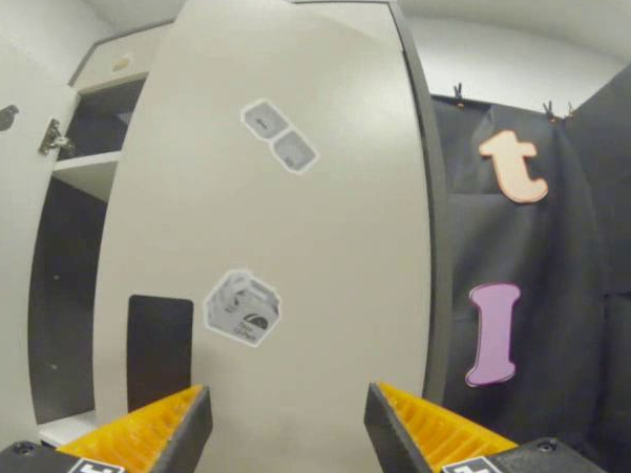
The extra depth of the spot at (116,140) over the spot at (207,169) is 9.5 inches.
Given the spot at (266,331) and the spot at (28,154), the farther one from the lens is the spot at (28,154).
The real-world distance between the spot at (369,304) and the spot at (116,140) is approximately 22.0 inches.
